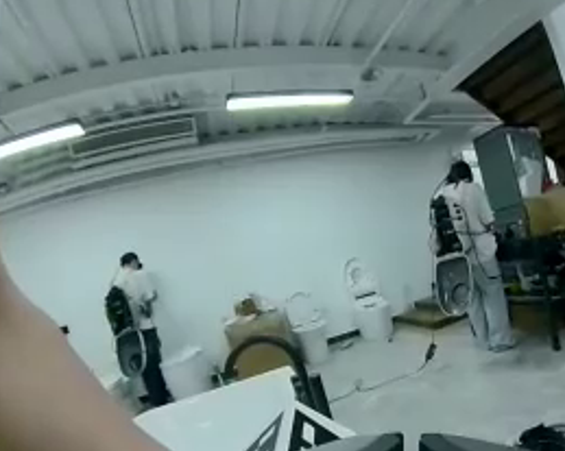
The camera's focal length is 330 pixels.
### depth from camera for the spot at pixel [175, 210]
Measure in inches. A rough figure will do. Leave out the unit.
158

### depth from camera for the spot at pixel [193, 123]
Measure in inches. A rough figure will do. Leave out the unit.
136

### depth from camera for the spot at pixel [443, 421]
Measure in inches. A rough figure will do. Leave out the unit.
58

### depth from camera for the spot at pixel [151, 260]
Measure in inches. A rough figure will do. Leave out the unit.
153

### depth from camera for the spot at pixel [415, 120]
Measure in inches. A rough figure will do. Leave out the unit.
157

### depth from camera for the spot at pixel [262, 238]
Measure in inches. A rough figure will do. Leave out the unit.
160

